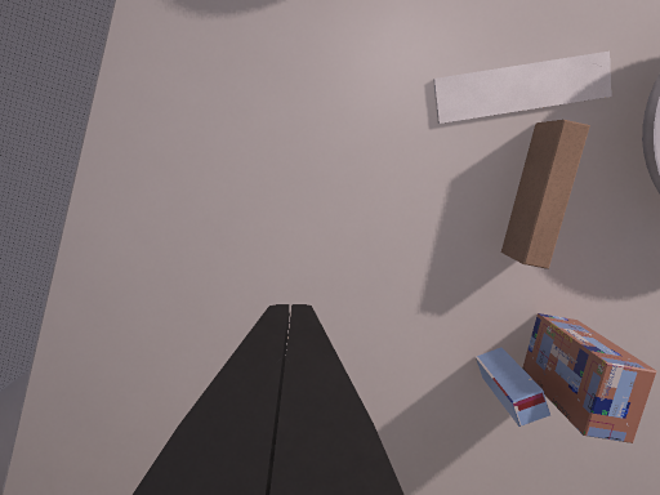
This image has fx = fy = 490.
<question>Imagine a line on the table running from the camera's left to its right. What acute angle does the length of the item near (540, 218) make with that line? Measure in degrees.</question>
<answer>79 deg</answer>
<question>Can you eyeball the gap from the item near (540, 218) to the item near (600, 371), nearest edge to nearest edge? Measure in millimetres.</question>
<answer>39 millimetres</answer>
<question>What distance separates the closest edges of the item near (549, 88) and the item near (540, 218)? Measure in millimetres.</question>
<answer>8 millimetres</answer>
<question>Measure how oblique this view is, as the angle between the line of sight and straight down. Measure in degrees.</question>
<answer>11 deg</answer>
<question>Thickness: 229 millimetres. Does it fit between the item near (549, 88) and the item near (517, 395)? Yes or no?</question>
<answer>no</answer>
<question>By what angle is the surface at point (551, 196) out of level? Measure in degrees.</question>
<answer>1 deg</answer>
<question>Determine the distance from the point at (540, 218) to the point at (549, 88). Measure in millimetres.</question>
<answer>80 millimetres</answer>
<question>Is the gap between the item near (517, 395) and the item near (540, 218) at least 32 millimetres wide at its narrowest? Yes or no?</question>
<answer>yes</answer>
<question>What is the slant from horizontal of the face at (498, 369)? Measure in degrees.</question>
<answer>90 deg</answer>
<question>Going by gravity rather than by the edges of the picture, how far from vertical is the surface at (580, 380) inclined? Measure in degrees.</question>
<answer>0 deg</answer>
